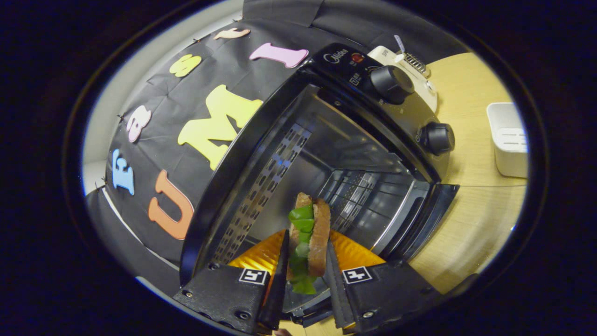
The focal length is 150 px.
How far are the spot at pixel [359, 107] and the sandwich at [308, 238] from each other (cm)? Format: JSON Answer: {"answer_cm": 11.9}
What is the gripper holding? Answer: A sandwich with green filling
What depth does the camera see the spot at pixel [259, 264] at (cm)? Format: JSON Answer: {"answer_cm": 7.2}
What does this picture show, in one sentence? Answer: A gripper holds a sandwich-like item with a green filling at the open door of a small oven.
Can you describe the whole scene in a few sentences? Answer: A wide, round fisheye view shows a gripper holding a piece of bread with something green in front of an open black toaster oven. Colourful letters lie on a dark cloth to the left. To the right is a pale wooden surface with white items on it.
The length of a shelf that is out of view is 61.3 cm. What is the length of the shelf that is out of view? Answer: The shelf is 61.3 cm long.
